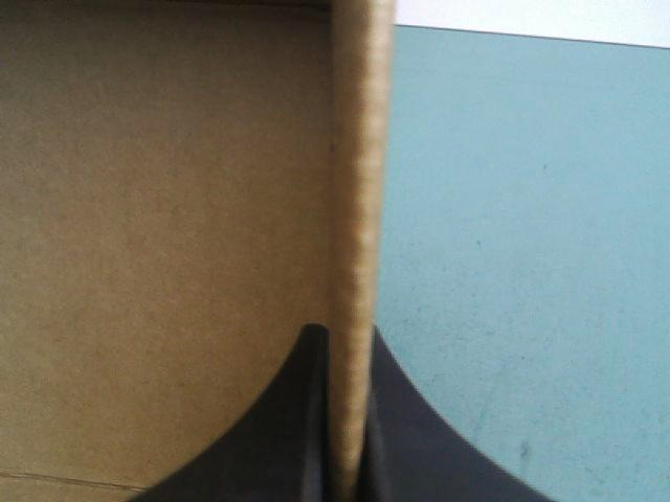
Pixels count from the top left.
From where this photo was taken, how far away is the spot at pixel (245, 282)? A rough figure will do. The spot at pixel (245, 282) lies at roughly 17cm from the camera.
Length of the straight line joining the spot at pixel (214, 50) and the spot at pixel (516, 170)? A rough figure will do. The spot at pixel (214, 50) and the spot at pixel (516, 170) are 32cm apart.
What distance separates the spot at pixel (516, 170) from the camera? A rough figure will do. From the viewpoint of this photo, the spot at pixel (516, 170) is 42cm away.
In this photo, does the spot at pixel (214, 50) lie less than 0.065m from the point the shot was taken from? no
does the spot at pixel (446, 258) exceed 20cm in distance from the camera yes
